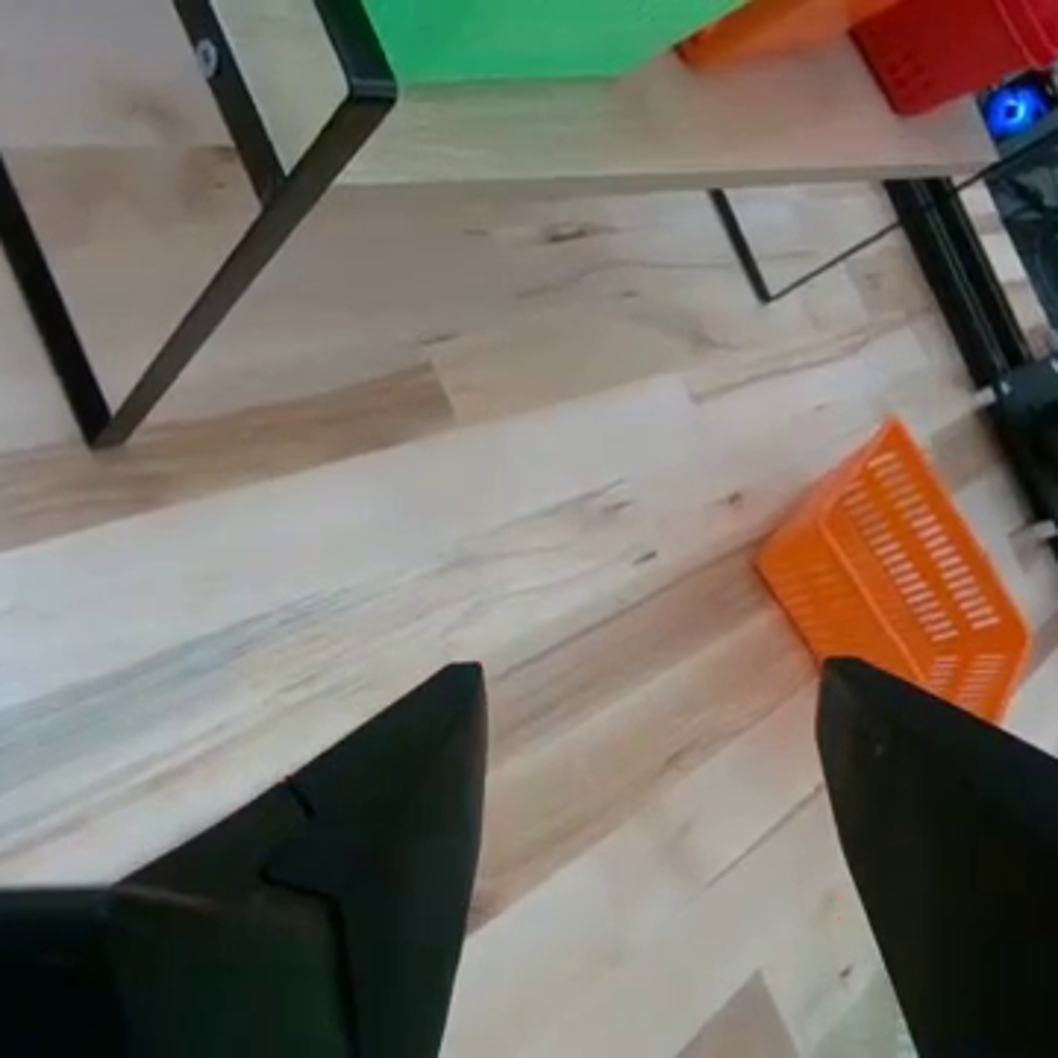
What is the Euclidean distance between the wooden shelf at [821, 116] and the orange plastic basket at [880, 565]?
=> around 10.9 inches
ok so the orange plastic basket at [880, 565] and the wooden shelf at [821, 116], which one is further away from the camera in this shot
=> the orange plastic basket
